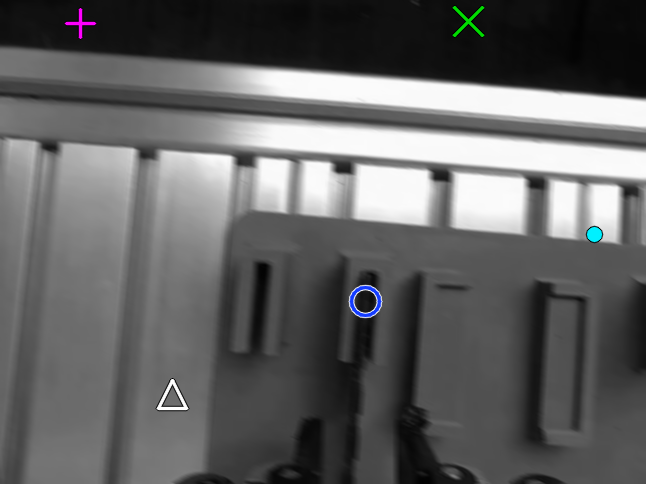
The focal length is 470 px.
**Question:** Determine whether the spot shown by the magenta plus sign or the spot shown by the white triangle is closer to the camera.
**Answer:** the spot shown by the white triangle

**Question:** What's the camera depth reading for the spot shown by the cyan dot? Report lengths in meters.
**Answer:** 0.188 metres

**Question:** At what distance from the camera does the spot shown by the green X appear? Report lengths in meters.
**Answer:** 1.016 metres

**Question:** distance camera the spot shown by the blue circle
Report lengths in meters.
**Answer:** 0.155 metres

